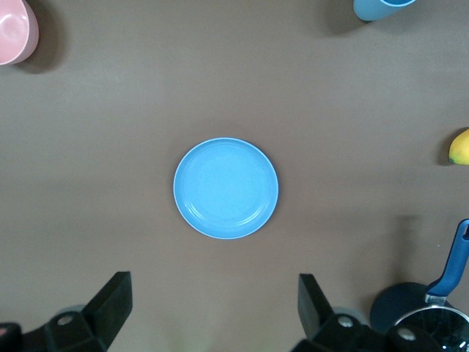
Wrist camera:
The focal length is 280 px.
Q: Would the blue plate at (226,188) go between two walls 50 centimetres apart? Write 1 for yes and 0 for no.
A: 1
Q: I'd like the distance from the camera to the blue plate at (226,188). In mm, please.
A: I'd say 556 millimetres.
